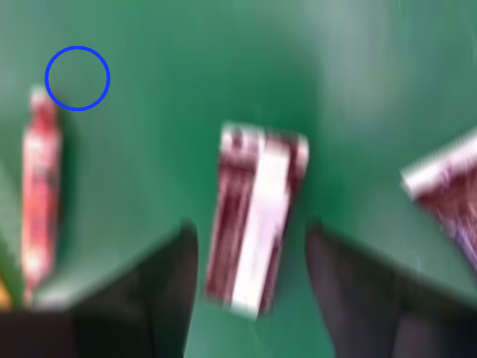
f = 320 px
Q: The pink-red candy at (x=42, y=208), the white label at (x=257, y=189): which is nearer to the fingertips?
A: the white label
